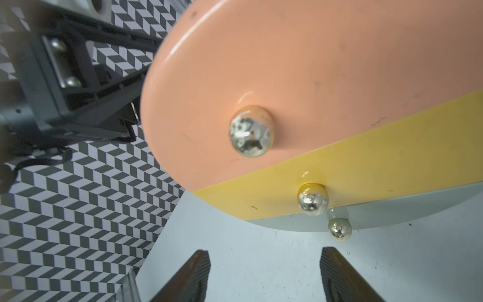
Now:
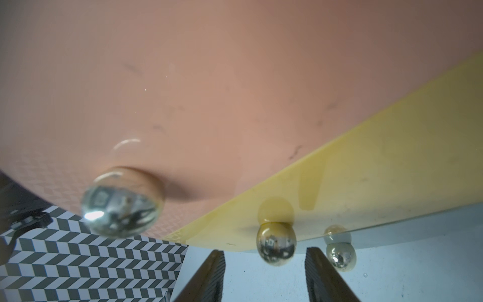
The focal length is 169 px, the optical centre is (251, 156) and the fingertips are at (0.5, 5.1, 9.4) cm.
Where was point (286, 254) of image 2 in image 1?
[320, 208]
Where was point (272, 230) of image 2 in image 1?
[311, 187]
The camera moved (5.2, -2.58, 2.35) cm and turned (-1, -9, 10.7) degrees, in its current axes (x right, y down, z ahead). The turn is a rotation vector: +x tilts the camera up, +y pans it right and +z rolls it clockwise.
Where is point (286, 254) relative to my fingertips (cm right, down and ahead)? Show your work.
In image 1: (320, 208)
Lens distortion: small
With the camera's turn undone = (320, 208) rotated by (1, 9, -10.7) degrees = (362, 192)
Shift in x = 362 - 286 = 76 px
Pixels from centre = 362 - 251 = 111 px
Depth = (focal length × move right - pixels from centre × move ahead) / shift = (169 × 5.2 - 111 × 2.35) / 76 = (878.8 - 260.85) / 76 = 617.95 / 76 = 8.1 cm
Right of the camera ≈ 1.7 cm
Down from the camera ≈ 4.4 cm
Offset = (right, down, depth) - fingertips = (1.7, 4.4, 8.1) - (0.5, 5.1, 9.4) = (1.2, -0.7, -1.3) cm
Between the fingers? maybe
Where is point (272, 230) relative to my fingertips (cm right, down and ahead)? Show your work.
In image 1: (311, 187)
Lens distortion: small
With the camera's turn undone = (311, 187) rotated by (1, 9, -10.7) degrees = (348, 171)
Shift in x = 348 - 272 = 76 px
Pixels from centre = 348 - 251 = 97 px
Depth = (focal length × move right - pixels from centre × move ahead) / shift = (169 × 5.2 - 97 × 2.35) / 76 = (878.8 - 227.95) / 76 = 650.85 / 76 = 8.6 cm
Right of the camera ≈ 1.1 cm
Down from the camera ≈ 3.5 cm
Offset = (right, down, depth) - fingertips = (1.1, 3.5, 8.6) - (0.5, 5.1, 9.4) = (0.6, -1.6, -0.8) cm
Between the fingers? no
